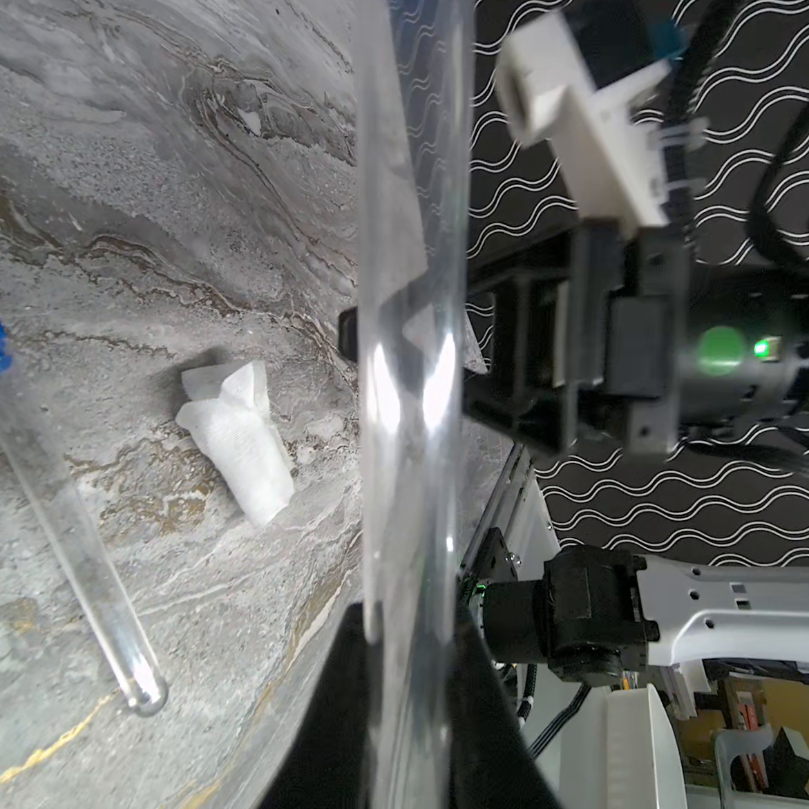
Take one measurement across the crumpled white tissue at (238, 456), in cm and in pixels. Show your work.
Physical span ≈ 8.4 cm
Edges: (213, 366), (257, 524)
Span in pixels = √((257 − 213)² + (524 − 366)²) = 164 px
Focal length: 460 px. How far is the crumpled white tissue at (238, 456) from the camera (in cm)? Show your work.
Distance = focal length × physical span / span in pixels = 460 × 8.4 / 164 = 23.6 cm
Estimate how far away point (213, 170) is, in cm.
29.8
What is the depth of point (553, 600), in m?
0.388
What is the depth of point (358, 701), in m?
0.068
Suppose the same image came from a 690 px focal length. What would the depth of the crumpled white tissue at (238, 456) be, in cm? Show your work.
Distance = focal length × physical span / span in pixels = 690 × 8.4 / 164 = 35.3 cm
